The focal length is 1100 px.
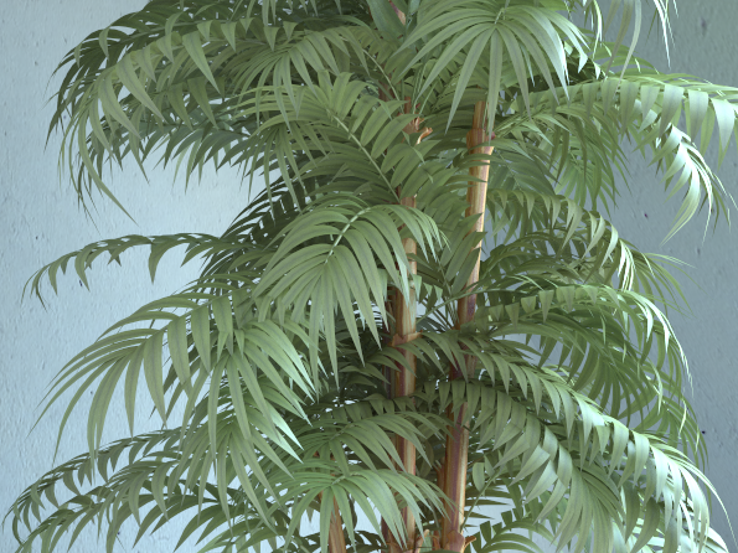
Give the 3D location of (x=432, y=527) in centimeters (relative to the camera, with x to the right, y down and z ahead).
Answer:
(8, 31, 134)

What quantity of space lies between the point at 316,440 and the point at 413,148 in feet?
1.09

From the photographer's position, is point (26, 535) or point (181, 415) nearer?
point (26, 535)

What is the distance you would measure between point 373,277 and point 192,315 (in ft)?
0.59

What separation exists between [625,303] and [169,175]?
1.32m

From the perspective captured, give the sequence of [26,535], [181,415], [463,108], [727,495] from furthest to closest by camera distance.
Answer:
[727,495] > [181,415] > [26,535] > [463,108]

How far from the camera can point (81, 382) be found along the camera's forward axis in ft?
7.23

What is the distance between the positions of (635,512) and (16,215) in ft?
4.78

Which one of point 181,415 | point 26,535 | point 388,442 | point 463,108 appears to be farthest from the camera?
point 181,415

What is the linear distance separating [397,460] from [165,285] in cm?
130

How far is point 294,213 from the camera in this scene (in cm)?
142

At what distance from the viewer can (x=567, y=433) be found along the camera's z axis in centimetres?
118

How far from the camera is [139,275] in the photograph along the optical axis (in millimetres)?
2294

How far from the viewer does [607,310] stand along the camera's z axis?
54.8 inches

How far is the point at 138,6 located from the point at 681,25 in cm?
110

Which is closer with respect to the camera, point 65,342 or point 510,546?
point 510,546

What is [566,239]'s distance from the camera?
1.40m

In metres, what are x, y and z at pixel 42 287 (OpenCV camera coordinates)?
(-0.66, 0.02, 2.18)

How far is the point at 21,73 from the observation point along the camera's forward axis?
2.19 metres

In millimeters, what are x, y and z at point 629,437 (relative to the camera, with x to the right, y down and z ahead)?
(275, 171, 1176)

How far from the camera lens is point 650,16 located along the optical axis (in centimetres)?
205

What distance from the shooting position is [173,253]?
2339 millimetres

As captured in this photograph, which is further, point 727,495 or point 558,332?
point 727,495
